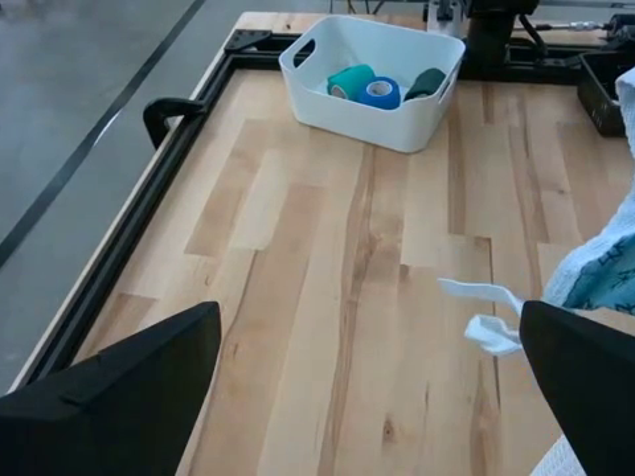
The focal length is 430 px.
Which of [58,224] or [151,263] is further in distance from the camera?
[58,224]

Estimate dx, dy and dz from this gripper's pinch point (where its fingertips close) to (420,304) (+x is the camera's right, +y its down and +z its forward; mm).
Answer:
(76, 39, 267)

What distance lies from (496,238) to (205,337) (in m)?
0.376

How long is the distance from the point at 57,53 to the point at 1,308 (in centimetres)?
166.5

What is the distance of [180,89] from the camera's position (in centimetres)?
211.3

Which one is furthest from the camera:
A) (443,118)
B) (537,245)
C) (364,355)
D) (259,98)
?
(259,98)

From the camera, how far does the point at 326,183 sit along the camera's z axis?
18.86 inches

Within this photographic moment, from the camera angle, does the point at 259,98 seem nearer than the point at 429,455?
No

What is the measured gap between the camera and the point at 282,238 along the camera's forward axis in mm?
435

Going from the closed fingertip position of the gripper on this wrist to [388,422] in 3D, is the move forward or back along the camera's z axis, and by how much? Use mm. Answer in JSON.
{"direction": "forward", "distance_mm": 207}

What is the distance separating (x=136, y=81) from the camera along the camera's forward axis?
2.183 m

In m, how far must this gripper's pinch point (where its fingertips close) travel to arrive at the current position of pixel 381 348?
0.257

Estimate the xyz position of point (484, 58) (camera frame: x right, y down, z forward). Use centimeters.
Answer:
(22.1, -23.7, 55.6)

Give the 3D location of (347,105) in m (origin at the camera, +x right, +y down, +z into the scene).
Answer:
(0.034, -0.150, 0.485)

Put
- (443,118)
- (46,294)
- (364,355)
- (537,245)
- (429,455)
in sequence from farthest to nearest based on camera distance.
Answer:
(46,294)
(443,118)
(537,245)
(364,355)
(429,455)

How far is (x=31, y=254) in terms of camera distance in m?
1.530

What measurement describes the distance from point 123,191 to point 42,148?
1.732 ft

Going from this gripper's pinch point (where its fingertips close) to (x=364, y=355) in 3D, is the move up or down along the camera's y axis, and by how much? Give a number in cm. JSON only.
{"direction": "down", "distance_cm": 7.6}

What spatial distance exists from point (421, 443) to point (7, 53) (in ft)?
9.999

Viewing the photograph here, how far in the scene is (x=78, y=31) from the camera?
255.5 cm

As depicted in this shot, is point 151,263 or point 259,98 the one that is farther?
point 259,98

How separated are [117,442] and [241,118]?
1.750 ft

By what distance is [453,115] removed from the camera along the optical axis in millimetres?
535

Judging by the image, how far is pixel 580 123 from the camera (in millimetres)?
505

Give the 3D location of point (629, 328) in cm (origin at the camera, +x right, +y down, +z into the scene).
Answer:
(26.1, 7.6, 34.4)

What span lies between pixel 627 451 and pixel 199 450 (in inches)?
12.07

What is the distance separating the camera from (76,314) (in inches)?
15.19
